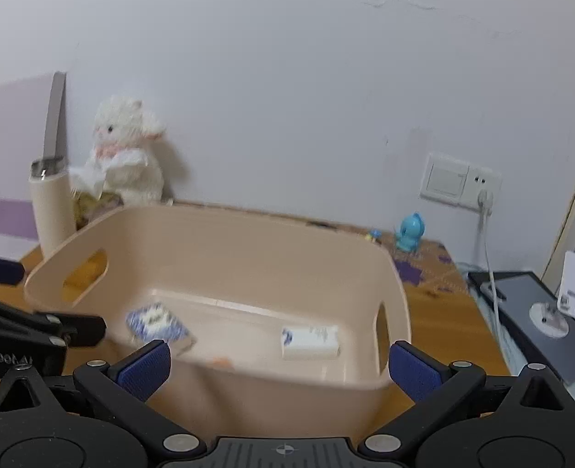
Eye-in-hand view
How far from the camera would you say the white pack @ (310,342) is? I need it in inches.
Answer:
Roughly 14 inches.
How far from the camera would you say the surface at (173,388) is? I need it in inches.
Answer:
Roughly 8 inches.
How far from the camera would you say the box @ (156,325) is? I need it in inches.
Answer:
Roughly 13 inches.
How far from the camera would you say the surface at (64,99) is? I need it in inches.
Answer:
Roughly 25 inches.
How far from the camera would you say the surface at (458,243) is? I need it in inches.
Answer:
Roughly 27 inches.
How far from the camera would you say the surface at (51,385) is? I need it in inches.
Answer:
Roughly 3 inches.
